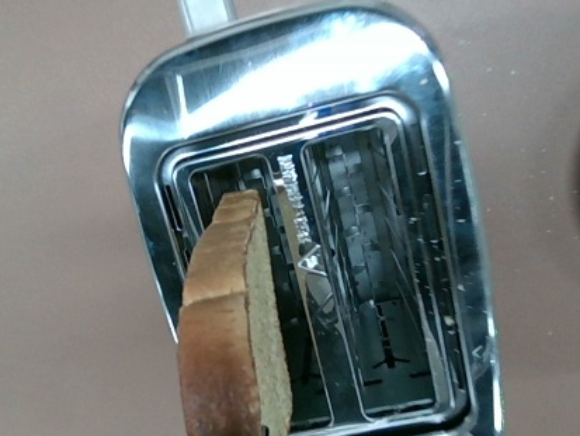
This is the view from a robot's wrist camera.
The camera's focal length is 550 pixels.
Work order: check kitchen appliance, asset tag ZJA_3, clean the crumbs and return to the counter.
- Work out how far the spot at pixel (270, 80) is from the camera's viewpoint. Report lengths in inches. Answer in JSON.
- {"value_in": 9.0}
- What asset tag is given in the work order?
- The asset tag in the work order is ZJA_3.
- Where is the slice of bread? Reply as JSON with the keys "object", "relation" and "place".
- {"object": "slice of bread", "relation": "in", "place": "left slot of the toaster"}
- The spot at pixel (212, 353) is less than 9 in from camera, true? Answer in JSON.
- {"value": true}
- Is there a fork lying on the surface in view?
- No, there is no fork in view.
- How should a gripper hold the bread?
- Gently, without squashing it.
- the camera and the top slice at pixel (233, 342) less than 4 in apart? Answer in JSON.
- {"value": false}
